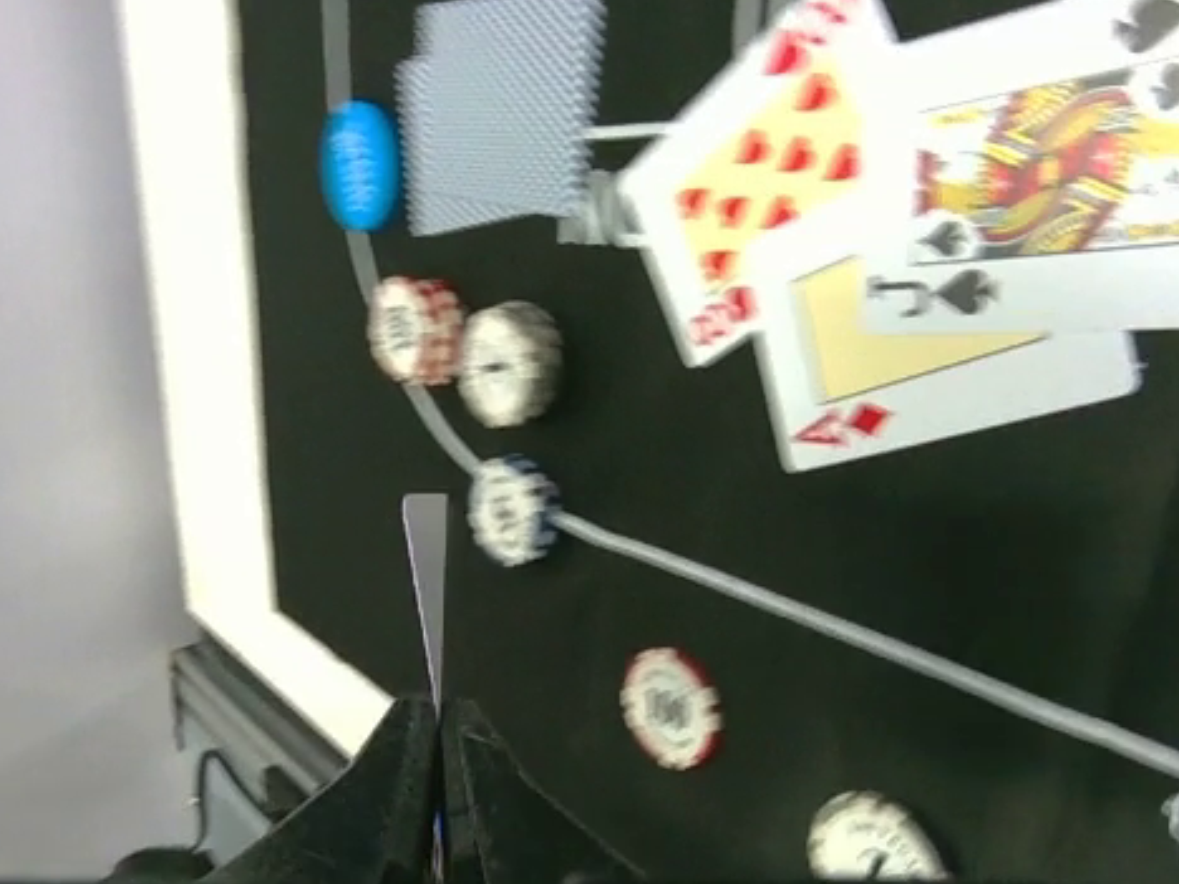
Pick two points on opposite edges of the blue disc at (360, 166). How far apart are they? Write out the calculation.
Actual size ≈ 4.9 cm
Endpoints: (360, 102), (360, 230)
Apparent size = 230 − 102 = 128 px
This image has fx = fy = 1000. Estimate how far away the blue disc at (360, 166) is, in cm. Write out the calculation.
Depth = focal length × actual size / apparent size = 1000 × 4.9 / 128 = 38.3 cm
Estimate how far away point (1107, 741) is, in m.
0.213
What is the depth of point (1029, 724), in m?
0.227
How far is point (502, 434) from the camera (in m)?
0.373
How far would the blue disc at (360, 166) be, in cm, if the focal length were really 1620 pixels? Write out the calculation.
Depth = focal length × actual size / apparent size = 1620 × 4.9 / 128 = 62.0 cm
